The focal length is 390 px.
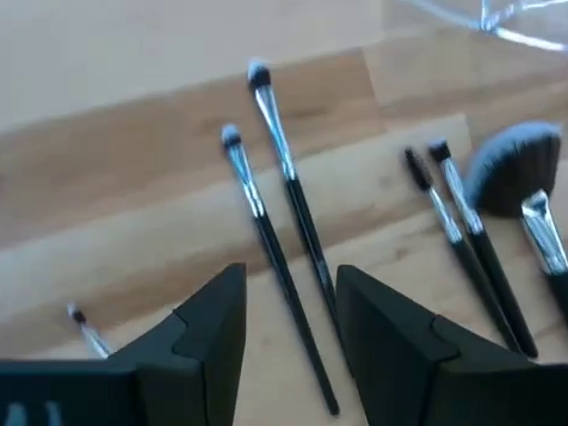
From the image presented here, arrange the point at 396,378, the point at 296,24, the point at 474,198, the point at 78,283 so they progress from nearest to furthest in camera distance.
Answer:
the point at 396,378
the point at 78,283
the point at 296,24
the point at 474,198

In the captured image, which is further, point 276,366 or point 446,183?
point 446,183

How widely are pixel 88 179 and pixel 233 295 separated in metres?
0.104

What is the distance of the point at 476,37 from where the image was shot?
21.1 centimetres

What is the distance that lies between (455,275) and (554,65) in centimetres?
13.5

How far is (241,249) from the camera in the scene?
0.569 feet

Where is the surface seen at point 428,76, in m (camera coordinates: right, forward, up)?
(0.074, 0.202, 0.070)

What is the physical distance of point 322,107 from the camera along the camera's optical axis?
0.605 feet

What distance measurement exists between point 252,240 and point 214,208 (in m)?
0.023

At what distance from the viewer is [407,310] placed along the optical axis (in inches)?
3.08

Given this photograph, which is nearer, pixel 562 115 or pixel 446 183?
pixel 446 183

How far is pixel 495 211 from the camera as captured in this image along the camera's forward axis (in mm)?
209

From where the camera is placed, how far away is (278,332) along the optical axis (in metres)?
0.180

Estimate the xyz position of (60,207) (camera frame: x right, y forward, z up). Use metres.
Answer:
(-0.090, 0.149, 0.002)

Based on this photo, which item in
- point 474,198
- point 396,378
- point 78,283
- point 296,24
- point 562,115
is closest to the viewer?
point 396,378

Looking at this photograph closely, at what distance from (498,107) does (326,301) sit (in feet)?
0.467

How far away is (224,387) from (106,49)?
0.142m

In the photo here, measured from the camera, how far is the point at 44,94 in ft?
0.481

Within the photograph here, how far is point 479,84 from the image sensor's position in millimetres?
213

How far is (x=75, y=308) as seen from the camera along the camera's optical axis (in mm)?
152

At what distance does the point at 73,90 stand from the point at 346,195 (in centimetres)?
12.8

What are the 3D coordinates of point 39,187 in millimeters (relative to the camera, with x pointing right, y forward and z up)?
(-97, 147, 10)

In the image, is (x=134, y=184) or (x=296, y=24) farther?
(x=296, y=24)
